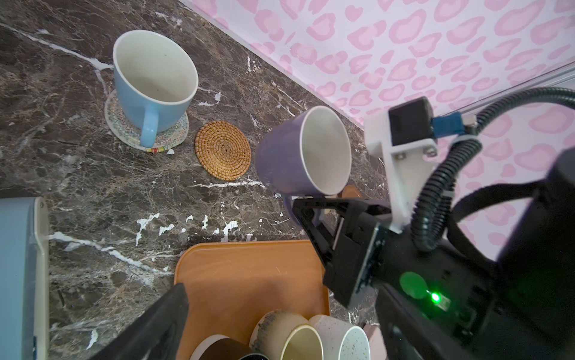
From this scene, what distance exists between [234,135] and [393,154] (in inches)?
11.85

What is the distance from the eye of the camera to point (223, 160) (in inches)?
14.27

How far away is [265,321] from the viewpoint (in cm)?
29.9

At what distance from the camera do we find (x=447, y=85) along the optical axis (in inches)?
23.41

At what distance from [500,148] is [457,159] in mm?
732

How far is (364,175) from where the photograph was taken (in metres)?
0.666

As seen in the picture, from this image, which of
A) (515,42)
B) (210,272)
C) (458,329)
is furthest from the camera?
(515,42)

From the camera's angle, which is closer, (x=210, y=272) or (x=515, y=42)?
(x=210, y=272)

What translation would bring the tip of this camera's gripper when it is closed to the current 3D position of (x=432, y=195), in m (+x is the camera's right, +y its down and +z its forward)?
(0.090, -0.042, 0.023)

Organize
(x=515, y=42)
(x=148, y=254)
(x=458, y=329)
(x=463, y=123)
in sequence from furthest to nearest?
(x=515, y=42)
(x=148, y=254)
(x=463, y=123)
(x=458, y=329)

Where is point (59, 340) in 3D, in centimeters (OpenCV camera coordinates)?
(-22.9, 15.6, 20.8)

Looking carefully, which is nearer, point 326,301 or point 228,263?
point 228,263

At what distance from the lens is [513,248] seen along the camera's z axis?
90 mm

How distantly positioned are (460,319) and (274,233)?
30.9 cm

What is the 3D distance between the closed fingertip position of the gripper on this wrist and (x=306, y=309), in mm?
363

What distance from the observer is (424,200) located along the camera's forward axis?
11.9cm

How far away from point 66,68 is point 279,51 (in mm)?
416

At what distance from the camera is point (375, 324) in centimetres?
52.4

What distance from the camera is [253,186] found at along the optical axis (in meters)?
0.394

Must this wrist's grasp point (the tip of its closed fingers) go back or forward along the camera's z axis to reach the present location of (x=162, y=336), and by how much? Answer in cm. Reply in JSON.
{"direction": "back", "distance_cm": 1.9}

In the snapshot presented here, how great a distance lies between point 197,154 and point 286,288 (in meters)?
0.281

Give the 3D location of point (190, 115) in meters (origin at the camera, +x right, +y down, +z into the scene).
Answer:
(-0.155, -0.105, 0.351)

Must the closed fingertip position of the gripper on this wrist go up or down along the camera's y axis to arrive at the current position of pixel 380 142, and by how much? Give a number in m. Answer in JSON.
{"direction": "up", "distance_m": 0.078}

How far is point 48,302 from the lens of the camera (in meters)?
0.207

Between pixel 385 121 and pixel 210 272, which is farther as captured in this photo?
pixel 210 272

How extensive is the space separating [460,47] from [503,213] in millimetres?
442

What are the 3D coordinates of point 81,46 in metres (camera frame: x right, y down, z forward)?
(-0.273, -0.172, 0.278)
